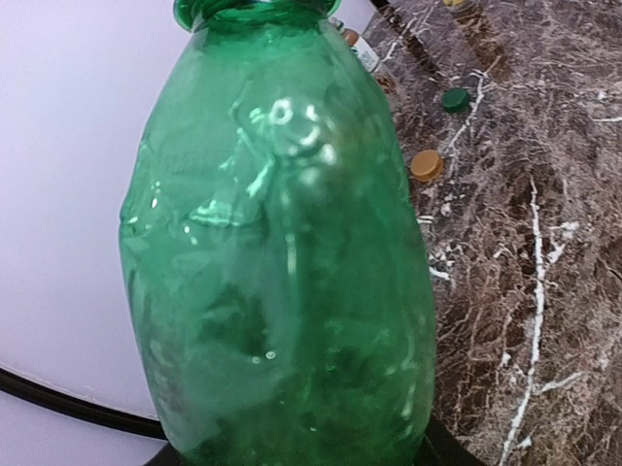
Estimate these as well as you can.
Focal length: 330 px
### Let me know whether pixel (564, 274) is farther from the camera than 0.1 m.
Yes

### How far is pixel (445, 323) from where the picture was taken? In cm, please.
27.4 cm

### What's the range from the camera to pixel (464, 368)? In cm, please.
24.1 cm

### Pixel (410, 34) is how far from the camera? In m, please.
0.553 m

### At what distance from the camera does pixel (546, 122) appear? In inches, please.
10.8 in

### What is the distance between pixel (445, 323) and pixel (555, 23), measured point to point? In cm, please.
43.5 cm

